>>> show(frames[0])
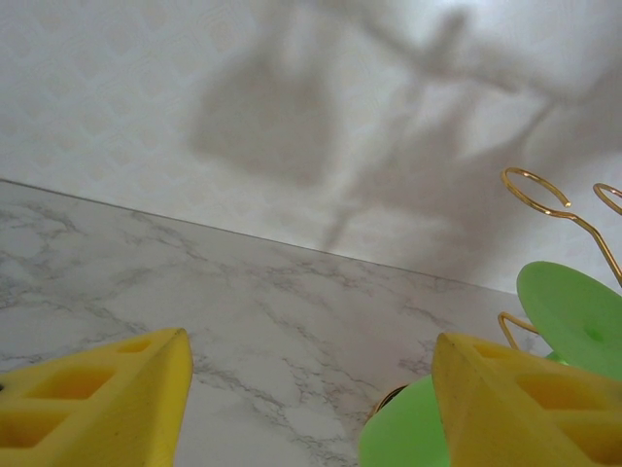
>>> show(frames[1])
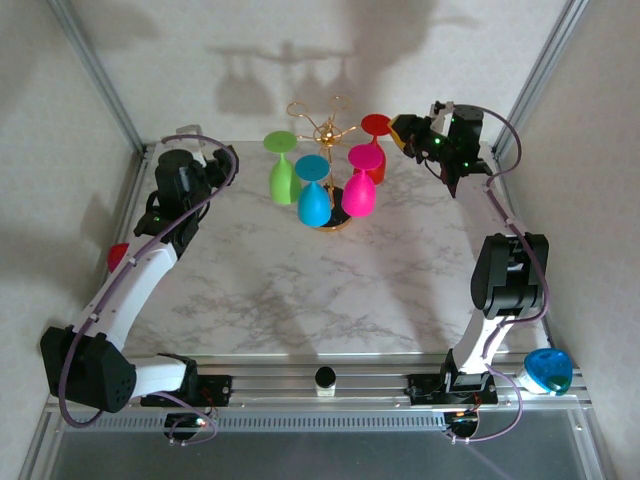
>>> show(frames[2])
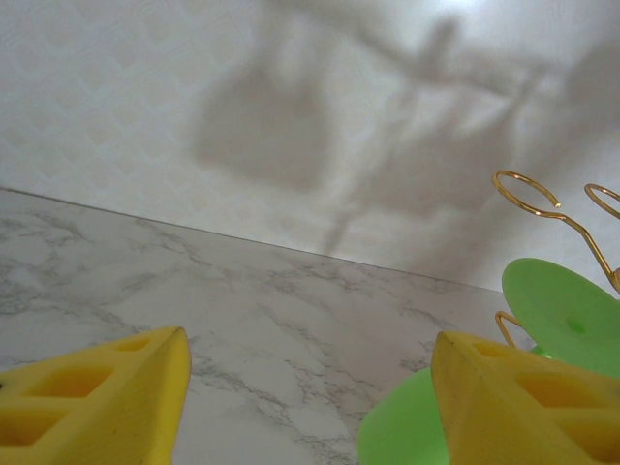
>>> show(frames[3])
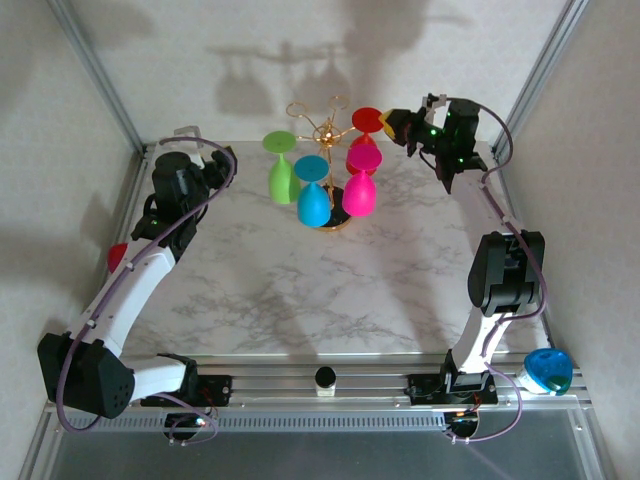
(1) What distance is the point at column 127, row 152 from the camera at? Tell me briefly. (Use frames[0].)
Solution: Somewhere near 18.1 in.
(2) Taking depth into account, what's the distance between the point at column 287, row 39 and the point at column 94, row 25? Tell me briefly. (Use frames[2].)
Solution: roughly 7.4 in
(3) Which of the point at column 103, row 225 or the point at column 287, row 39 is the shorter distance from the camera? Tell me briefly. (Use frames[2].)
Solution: I'd say the point at column 287, row 39.
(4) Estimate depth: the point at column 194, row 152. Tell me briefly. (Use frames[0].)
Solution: I'd estimate 18.1 in.
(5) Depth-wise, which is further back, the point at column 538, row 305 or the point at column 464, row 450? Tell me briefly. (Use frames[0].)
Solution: It's the point at column 538, row 305.
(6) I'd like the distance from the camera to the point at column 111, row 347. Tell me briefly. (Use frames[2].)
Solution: It's roughly 3.1 in from the lens.
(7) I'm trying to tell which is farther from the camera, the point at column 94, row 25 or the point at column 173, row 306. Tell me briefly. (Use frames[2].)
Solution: The point at column 173, row 306.
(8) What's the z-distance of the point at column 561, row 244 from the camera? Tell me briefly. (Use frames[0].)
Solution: Roughly 22.8 in.
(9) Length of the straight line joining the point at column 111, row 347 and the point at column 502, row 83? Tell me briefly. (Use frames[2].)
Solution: The distance is about 17.6 in.
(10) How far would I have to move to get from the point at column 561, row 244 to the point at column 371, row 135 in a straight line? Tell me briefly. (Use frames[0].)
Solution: They're about 14.4 in apart.
